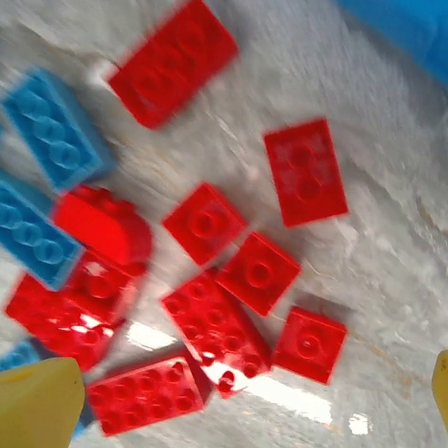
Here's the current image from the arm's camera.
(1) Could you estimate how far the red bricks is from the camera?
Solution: 19.6 cm
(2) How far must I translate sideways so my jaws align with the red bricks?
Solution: 1.9 cm left
